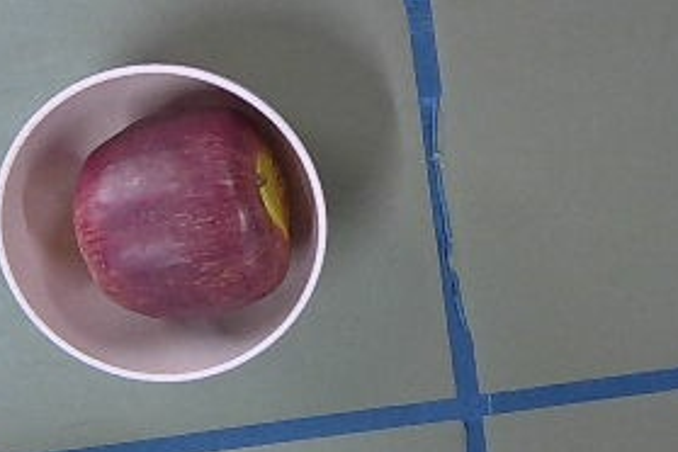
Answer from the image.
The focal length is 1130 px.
The estimated width of the apple at (181, 195) is 76 mm.
